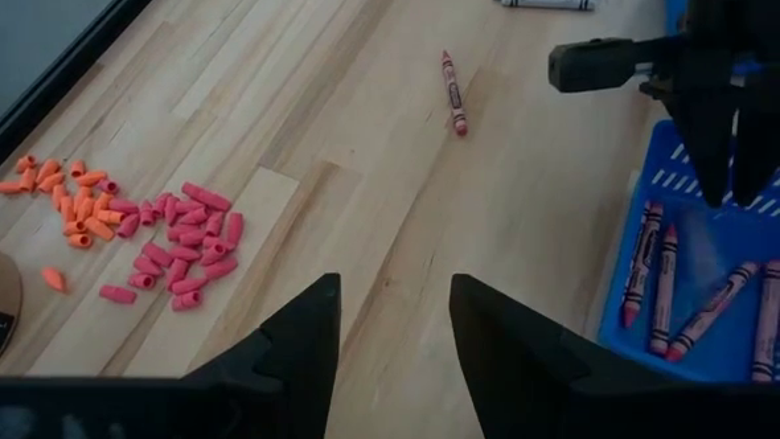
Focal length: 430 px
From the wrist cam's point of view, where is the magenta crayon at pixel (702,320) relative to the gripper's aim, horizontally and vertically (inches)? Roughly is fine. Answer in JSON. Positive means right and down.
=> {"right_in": 8, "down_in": 4}
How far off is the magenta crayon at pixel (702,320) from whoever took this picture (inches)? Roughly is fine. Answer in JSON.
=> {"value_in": 10}
